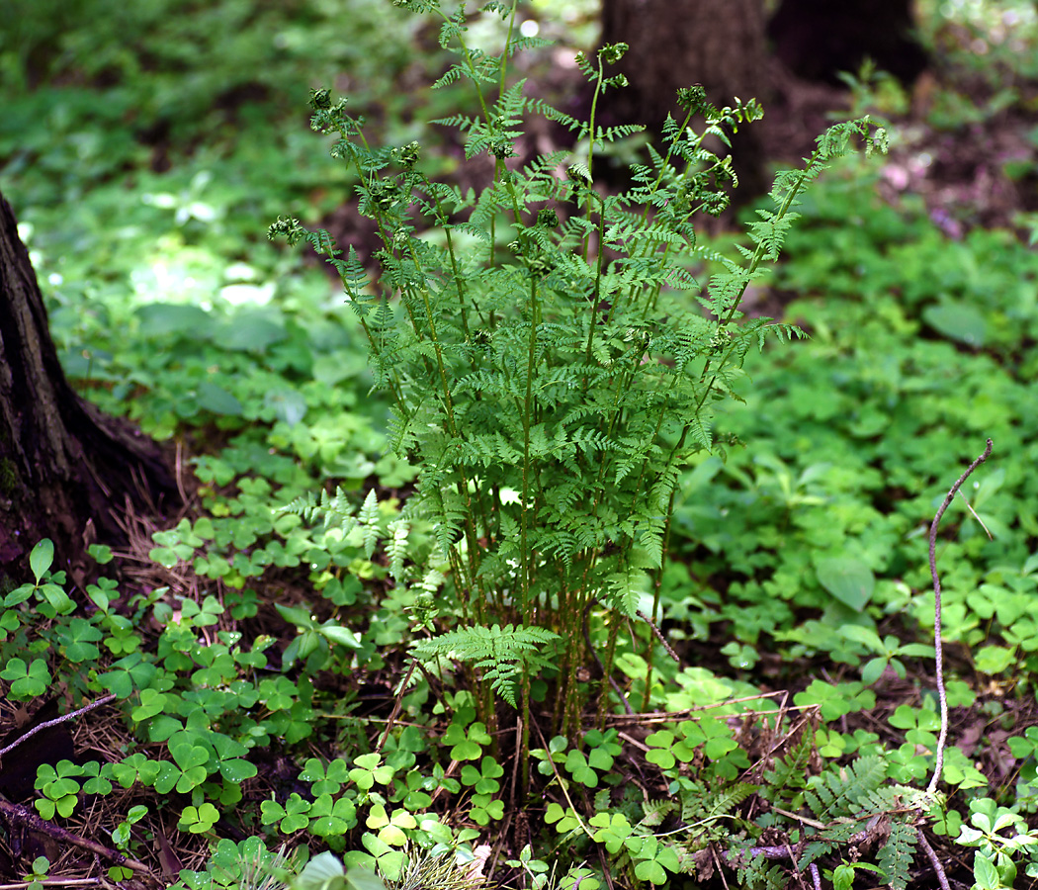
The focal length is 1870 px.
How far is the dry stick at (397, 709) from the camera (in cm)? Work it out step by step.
Endpoints: (414, 659), (378, 752)
Actual span ~ 6.5 cm
Apparent span = sqrt((414 - 378)**2 + (752 - 659)**2) = 100 px
Depth = focal length * actual span / apparent span = 1870 * 6.5 / 100 = 121.5 cm
